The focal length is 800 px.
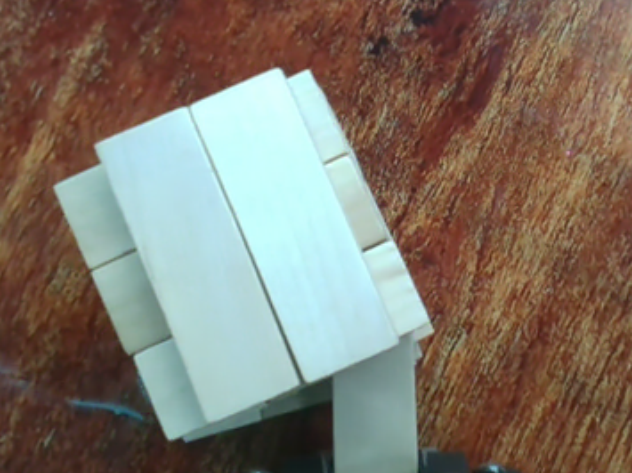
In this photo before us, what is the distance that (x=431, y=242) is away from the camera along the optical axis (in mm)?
299

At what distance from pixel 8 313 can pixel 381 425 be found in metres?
0.164

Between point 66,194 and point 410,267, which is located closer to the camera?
point 66,194

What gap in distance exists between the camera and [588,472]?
11.21 inches

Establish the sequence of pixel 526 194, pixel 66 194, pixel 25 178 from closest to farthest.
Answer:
pixel 66 194, pixel 526 194, pixel 25 178

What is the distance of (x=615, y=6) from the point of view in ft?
0.980

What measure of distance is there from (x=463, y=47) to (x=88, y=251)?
163 mm

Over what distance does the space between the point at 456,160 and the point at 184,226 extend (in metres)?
0.131

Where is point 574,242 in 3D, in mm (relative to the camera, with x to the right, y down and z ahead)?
(96, 2, 292)

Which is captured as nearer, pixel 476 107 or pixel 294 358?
pixel 294 358

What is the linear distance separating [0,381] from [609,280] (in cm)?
23.0

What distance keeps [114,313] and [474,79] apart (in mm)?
162

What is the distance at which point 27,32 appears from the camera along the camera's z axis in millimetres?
325

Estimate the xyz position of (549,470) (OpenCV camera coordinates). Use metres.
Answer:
(0.085, 0.085, 0.287)

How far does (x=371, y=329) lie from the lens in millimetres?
198

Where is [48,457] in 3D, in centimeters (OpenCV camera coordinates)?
(-9.9, 8.2, 31.0)

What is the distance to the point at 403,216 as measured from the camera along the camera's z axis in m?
0.301

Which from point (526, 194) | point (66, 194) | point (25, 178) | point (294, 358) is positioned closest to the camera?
point (294, 358)

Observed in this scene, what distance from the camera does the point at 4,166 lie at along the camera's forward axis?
0.322m

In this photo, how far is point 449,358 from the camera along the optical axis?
29.5cm

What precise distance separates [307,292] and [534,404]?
13.0 centimetres

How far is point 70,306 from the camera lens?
0.314 meters

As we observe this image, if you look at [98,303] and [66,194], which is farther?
[98,303]
